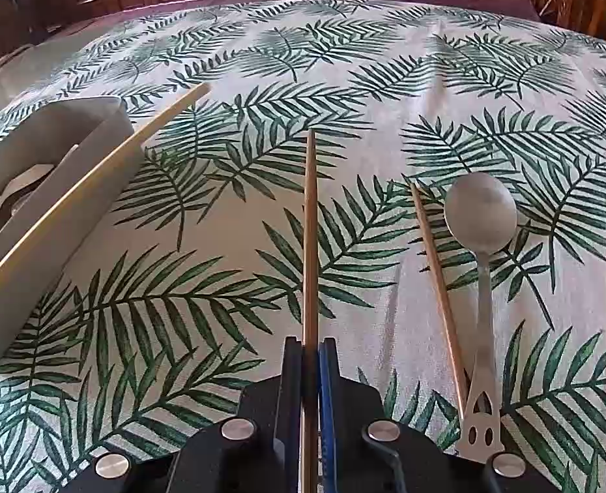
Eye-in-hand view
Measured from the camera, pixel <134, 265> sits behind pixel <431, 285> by 1.3 inches.
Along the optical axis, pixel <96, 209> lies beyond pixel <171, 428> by 3.6 inches.
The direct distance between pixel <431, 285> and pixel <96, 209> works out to 8.4 inches.
